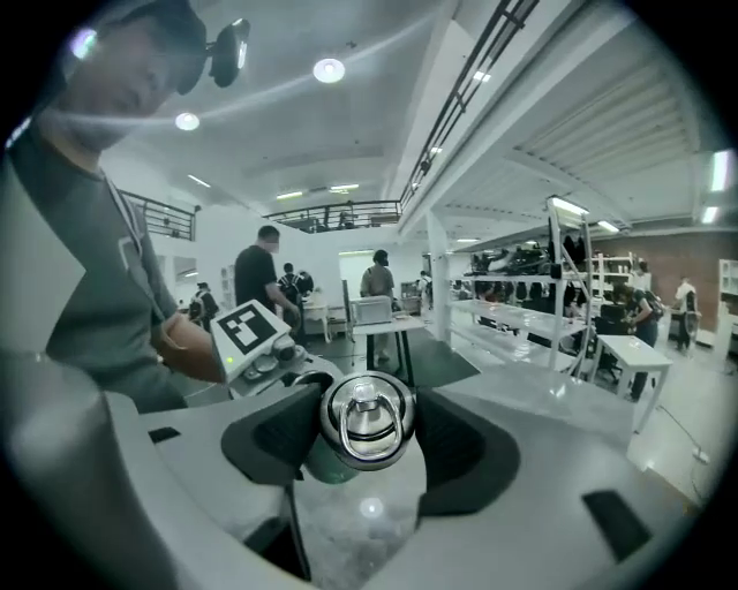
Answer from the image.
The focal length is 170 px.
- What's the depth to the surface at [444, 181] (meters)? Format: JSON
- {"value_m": 1.980}
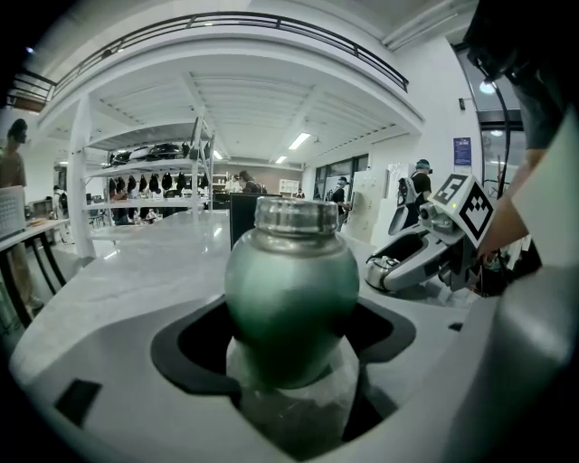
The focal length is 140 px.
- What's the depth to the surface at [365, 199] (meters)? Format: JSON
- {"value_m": 2.636}
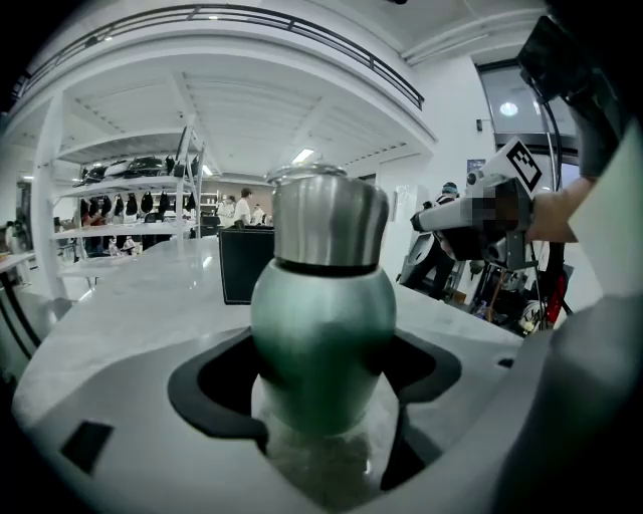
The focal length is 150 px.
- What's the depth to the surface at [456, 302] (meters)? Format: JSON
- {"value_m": 1.773}
